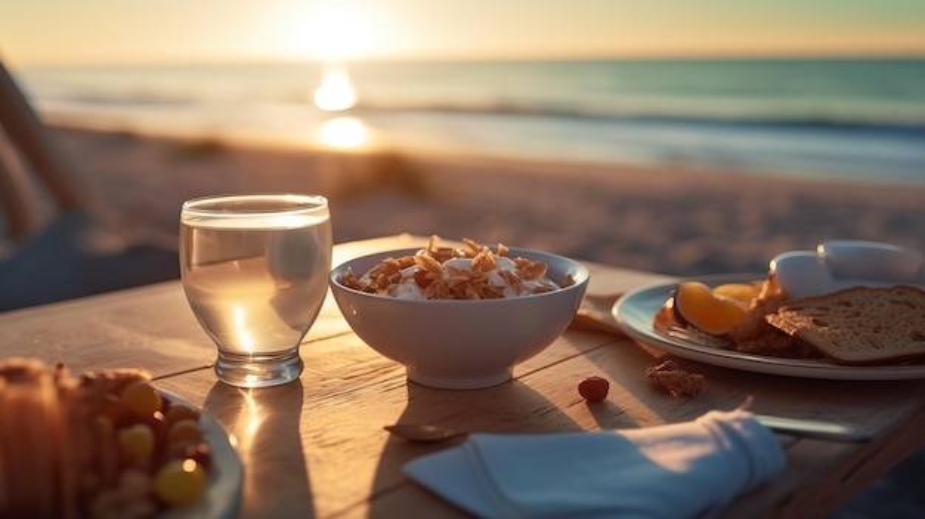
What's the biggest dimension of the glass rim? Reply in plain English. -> Physically, the glass rim is about 8.5 centimeters in length.
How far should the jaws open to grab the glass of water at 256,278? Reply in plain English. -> Width-wise, the glass of water at 256,278 comes in at 8.1 centimeters.
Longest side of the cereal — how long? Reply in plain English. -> Lengthwise, the cereal comes in at around 13.1 centimeters.
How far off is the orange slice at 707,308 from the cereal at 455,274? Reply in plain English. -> The 3D distance between the cereal at 455,274 and the orange slice at 707,308 comes to 19.4 centimeters.
